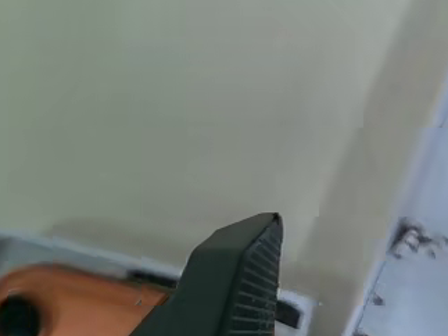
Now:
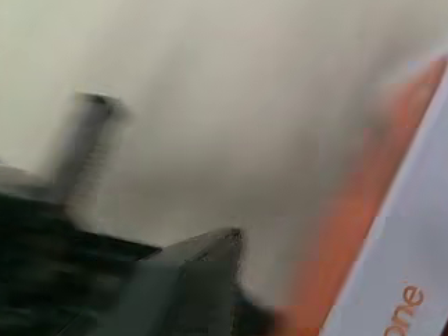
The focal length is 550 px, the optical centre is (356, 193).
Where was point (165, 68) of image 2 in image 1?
out of view
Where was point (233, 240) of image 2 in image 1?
on the gripper
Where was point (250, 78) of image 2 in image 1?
out of view
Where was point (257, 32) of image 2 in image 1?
out of view
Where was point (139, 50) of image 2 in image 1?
out of view
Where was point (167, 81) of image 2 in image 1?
out of view
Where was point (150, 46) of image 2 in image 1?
out of view
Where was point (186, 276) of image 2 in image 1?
on the gripper
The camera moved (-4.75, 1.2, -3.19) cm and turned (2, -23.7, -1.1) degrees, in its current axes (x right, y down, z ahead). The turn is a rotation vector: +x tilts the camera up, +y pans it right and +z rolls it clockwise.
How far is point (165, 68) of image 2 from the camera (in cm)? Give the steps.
In image 1: out of view, so can't triangulate
Depth by eye ≈ 31.2 cm
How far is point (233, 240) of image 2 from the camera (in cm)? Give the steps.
In image 1: it moves with the camera, so can't triangulate
Depth by eye ≈ 10.0 cm
